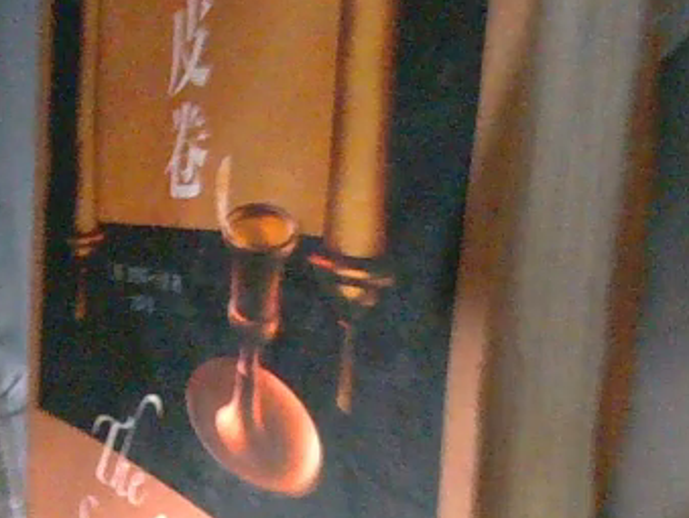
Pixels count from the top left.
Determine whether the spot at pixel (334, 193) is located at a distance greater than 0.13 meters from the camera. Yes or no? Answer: no
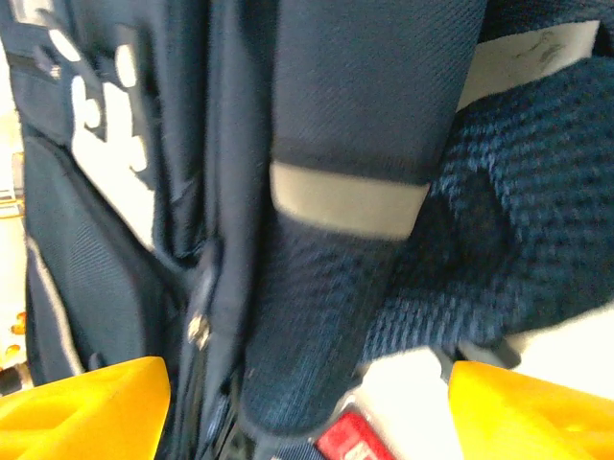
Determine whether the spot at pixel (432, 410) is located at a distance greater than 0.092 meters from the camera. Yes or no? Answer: yes
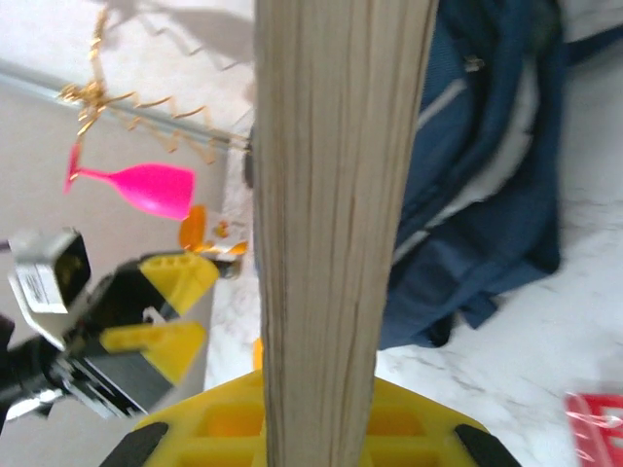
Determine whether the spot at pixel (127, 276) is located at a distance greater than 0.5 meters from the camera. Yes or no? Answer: no
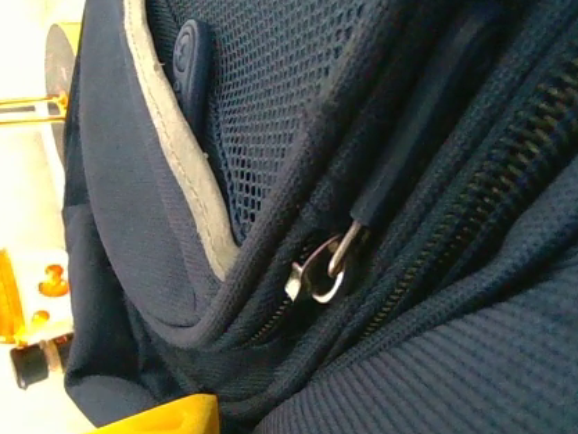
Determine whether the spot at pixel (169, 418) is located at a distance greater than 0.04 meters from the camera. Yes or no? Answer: yes
